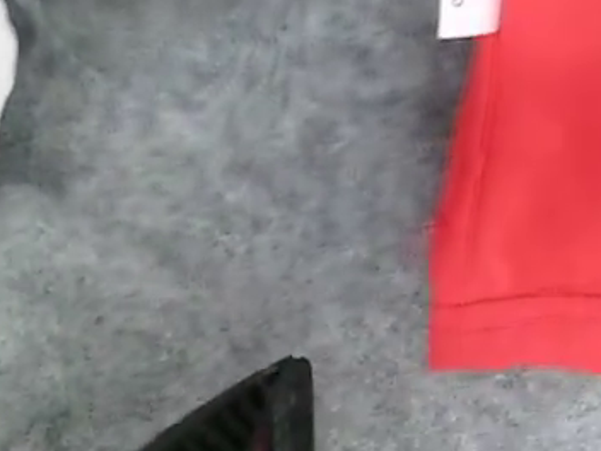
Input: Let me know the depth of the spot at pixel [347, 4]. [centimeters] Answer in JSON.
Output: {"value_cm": 16.9}
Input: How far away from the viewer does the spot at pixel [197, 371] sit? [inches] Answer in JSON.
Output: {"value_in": 7.9}
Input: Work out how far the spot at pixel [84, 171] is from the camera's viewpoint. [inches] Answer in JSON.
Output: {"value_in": 7.2}
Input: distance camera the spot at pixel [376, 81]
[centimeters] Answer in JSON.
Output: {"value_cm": 17.5}
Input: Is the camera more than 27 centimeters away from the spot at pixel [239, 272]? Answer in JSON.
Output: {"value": false}
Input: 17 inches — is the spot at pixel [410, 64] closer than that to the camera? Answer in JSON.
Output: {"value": true}
